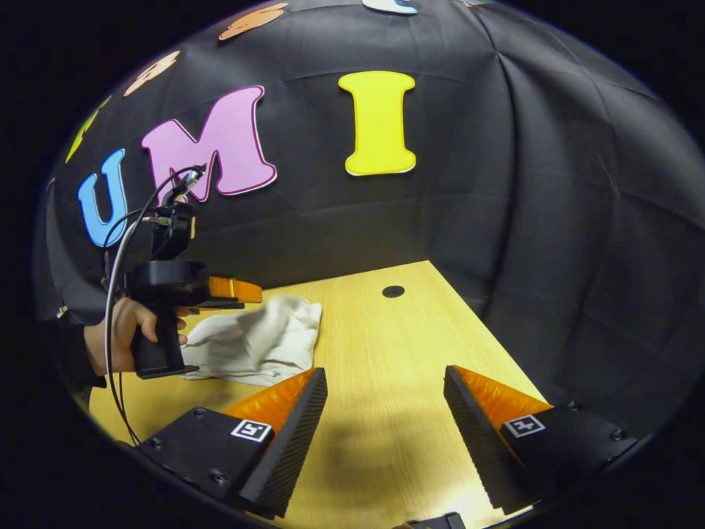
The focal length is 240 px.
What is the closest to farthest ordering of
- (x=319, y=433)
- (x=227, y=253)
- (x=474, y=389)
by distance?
(x=474, y=389), (x=319, y=433), (x=227, y=253)

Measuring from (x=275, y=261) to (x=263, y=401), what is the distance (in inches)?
21.11

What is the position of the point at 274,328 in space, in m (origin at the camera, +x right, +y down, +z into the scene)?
(-0.151, 0.134, 0.415)

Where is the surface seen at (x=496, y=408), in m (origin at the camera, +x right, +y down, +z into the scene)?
(0.064, 0.076, 0.074)

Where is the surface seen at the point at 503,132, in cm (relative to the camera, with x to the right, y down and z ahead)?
(33.5, -35.7, 37.9)

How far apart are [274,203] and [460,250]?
1.606 feet

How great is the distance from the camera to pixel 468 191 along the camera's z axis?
0.497 metres

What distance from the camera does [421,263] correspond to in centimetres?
63.9

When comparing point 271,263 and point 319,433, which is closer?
point 319,433

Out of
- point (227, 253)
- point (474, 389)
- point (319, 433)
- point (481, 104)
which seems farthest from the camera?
point (227, 253)

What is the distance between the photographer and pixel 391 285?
57.0 cm

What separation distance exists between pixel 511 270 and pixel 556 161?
0.331 meters

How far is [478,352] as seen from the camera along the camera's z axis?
313 millimetres

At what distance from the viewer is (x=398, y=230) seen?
0.575 meters

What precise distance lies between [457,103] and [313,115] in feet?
1.072

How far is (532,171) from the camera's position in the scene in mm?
364

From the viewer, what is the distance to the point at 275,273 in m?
0.625

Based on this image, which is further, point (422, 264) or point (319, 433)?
point (422, 264)

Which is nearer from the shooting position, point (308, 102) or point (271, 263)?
point (308, 102)

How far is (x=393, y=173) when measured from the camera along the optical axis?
19.22 inches

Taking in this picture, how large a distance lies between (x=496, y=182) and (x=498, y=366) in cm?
45.5

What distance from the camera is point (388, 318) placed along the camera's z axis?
1.499ft

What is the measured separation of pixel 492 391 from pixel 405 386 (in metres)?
0.244
